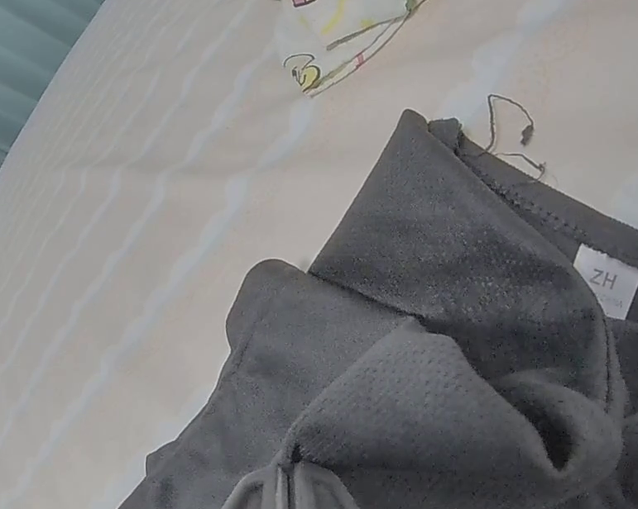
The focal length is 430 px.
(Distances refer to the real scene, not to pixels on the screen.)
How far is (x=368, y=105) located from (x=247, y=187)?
0.247ft

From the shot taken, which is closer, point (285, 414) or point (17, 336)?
point (285, 414)

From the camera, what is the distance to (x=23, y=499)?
267mm

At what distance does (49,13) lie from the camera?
106.3 cm

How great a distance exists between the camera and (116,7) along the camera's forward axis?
0.714 metres

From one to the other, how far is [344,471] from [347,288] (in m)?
0.073

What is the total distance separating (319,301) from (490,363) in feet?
0.204

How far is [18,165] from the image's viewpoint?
2.514ft

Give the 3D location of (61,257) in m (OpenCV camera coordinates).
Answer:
(-0.245, 0.003, 0.366)

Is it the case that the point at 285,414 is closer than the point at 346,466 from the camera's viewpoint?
No

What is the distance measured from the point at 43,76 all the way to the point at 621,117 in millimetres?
1537

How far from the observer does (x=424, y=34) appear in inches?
7.18

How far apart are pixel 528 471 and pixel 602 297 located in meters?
0.055

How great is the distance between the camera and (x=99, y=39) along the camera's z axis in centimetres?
67.9

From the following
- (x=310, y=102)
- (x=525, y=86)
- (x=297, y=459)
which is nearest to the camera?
(x=297, y=459)

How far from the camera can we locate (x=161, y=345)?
219 mm

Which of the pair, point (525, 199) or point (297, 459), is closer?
point (297, 459)

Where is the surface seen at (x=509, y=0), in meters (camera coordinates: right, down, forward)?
(0.083, -0.107, 0.159)

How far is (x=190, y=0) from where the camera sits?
1.342 feet

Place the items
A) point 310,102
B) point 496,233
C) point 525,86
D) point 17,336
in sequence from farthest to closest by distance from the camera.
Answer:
1. point 17,336
2. point 310,102
3. point 525,86
4. point 496,233

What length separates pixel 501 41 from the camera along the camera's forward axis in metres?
0.155

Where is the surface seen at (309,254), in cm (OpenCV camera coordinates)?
(-0.4, 0.0, 17.7)

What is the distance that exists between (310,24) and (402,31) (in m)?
0.048
